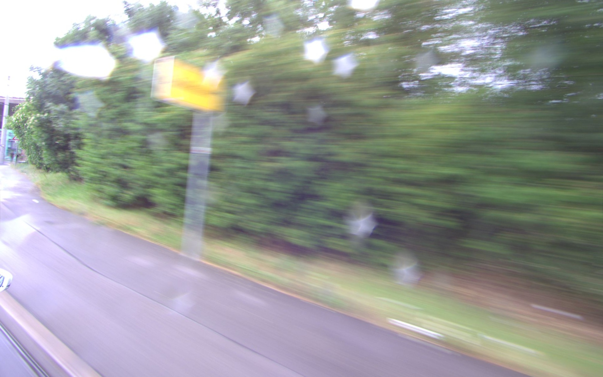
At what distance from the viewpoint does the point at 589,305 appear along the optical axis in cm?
377

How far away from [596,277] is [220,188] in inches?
217

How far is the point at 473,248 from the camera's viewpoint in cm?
469

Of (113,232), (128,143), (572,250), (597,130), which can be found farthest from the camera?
(128,143)

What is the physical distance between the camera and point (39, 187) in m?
13.8

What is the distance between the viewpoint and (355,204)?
573 cm

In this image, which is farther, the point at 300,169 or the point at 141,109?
the point at 141,109

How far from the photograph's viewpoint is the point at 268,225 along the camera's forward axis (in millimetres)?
5404

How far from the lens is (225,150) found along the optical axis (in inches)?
214

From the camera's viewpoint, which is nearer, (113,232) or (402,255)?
(402,255)

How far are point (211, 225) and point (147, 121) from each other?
280 cm

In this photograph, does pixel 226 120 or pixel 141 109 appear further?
pixel 141 109

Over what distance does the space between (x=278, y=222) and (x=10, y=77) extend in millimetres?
55660

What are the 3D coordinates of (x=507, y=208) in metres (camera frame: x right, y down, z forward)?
(2.67, 0.14, 4.05)

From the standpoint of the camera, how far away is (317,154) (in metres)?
5.18

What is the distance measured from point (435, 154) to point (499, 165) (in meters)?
1.03

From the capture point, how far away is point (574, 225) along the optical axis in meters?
3.35

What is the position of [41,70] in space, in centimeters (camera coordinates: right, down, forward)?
(-1043, -486, 1235)

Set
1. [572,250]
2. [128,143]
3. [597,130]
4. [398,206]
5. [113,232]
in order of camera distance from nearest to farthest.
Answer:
[597,130] < [572,250] < [398,206] < [113,232] < [128,143]

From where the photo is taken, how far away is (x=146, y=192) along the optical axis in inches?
292

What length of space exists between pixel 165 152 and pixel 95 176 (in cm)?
324

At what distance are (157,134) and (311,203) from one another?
3835 millimetres

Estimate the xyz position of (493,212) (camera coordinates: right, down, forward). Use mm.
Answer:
(2651, 207, 4317)
